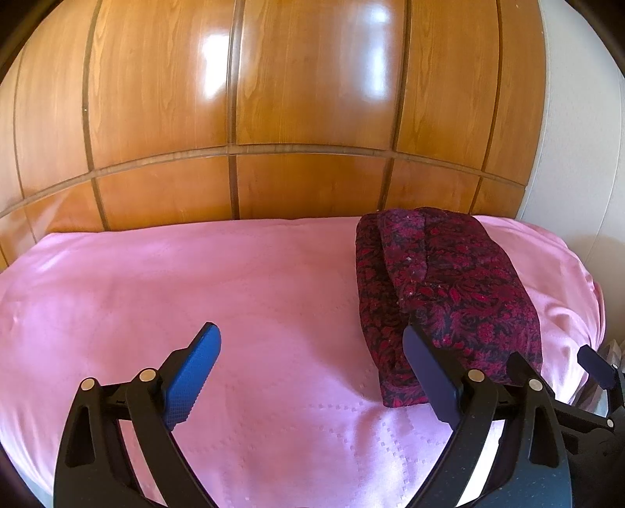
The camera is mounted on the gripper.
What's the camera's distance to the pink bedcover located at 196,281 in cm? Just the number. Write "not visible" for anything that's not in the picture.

33

